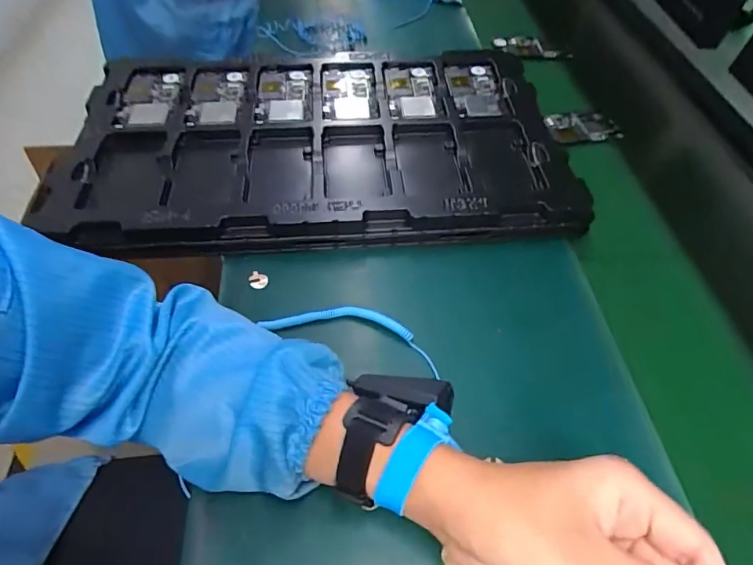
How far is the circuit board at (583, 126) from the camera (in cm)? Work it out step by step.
Edge pixels: (548, 130), (617, 125)
Real span ≈ 9.4 cm
Apparent span = √((617 − 548)² + (130 − 125)²) = 69 px
Focal length ≈ 480 px
Distance = focal length × real span ÷ apparent span = 480 × 9.4 ÷ 69 = 65.4 cm
